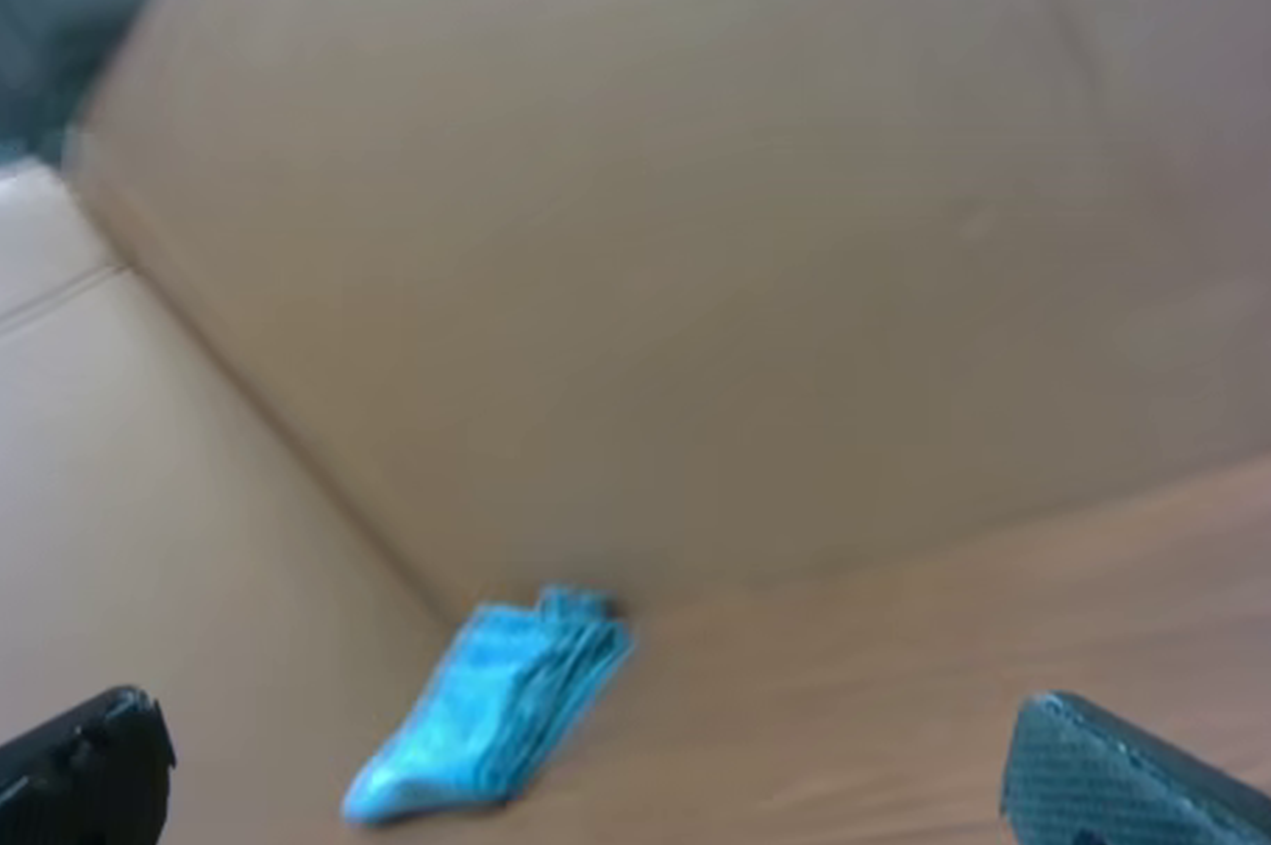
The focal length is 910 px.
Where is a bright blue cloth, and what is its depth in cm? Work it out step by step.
Location: (529, 662)
Edge pixels: (416, 813), (581, 593)
Apparent span = √((581 - 416)² + (813 - 593)²) = 275 px
True span ≈ 26.6 cm
Depth = focal length × true span / apparent span = 910 × 26.6 / 275 = 88.0 cm
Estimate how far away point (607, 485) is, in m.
0.868
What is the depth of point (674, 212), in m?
0.687
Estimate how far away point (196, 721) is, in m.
0.964
